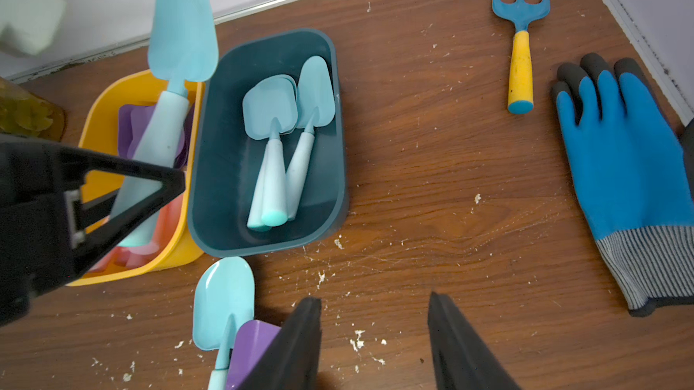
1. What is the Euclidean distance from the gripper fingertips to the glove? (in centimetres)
30.6 cm.
